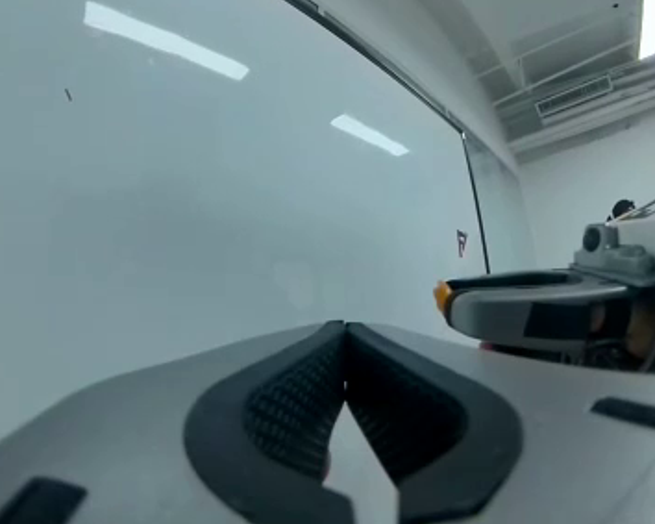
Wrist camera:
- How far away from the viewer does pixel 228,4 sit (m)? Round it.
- Looks like 0.22 m.
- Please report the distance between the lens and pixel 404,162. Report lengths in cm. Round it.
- Looks like 43 cm.
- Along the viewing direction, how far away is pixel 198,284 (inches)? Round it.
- Approximately 8 in.
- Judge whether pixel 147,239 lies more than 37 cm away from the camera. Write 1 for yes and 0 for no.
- 0
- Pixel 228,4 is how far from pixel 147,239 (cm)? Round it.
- Around 27 cm.
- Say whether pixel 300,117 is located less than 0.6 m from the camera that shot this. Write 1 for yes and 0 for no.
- 1
